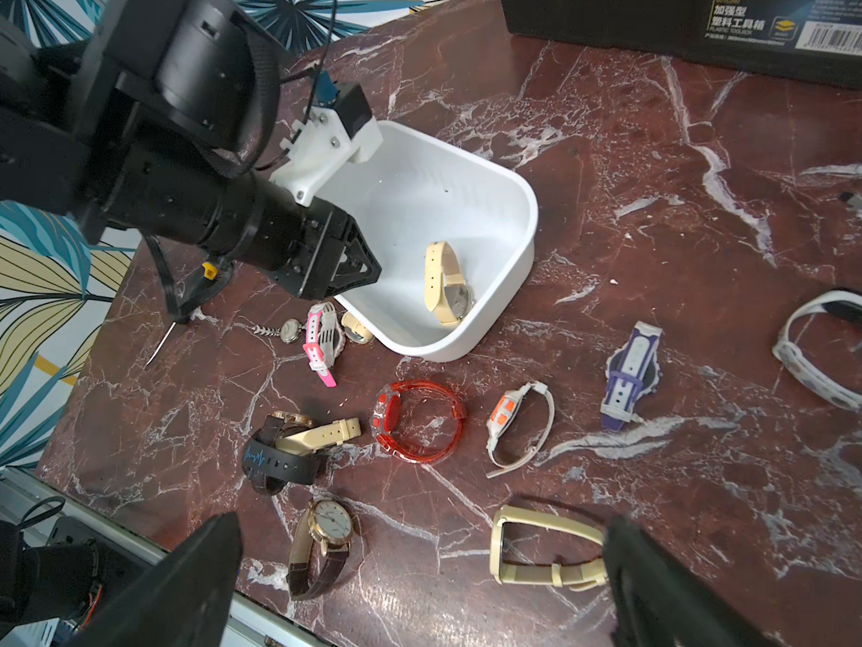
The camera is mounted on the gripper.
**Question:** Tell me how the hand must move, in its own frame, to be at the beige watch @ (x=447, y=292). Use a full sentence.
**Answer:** You'd move 1.0 inches to the right, 1.5 inches down and 9.3 inches forward.

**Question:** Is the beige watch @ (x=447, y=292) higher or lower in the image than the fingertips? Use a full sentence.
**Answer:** The beige watch @ (x=447, y=292) is higher in the image.

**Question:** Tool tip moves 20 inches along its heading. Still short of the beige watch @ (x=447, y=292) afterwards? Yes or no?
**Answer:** No

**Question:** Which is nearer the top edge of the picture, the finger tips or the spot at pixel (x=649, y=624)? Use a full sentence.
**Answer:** The finger tips are nearer the top of the picture than the spot at pixel (x=649, y=624).

